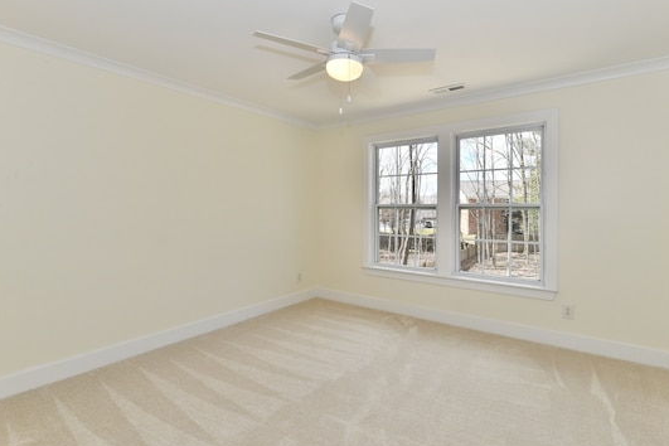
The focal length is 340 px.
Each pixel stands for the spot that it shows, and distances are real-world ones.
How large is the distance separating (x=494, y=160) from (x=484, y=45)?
136 centimetres

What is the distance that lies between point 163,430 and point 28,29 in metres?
2.67

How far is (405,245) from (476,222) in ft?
3.12

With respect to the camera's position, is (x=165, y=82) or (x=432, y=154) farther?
(x=432, y=154)

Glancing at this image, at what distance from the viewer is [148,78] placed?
9.97 feet

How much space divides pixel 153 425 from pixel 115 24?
247 centimetres

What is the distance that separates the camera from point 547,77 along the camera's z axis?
2835mm

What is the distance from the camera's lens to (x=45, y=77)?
8.36ft

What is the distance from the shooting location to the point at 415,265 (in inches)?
161

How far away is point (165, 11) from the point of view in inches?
81.8

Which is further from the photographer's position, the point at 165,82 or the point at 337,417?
the point at 165,82

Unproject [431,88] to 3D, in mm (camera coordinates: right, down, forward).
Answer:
(951, -1305, 3201)

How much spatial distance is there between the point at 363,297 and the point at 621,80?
338cm

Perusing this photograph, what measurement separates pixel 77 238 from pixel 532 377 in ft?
11.8

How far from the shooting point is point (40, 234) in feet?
8.45

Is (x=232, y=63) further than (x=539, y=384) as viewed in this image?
Yes

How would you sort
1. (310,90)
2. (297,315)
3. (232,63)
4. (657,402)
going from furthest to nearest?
(297,315) > (310,90) > (232,63) > (657,402)

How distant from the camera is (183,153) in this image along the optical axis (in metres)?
3.32

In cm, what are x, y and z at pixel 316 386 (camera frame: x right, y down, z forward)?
(-11, 116, 245)

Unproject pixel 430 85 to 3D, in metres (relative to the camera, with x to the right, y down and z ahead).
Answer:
(0.91, -1.30, 3.10)

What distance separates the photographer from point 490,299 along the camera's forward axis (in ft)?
11.0

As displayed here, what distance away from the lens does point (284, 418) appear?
6.86 ft

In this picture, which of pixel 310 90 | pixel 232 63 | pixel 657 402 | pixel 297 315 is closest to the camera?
pixel 657 402
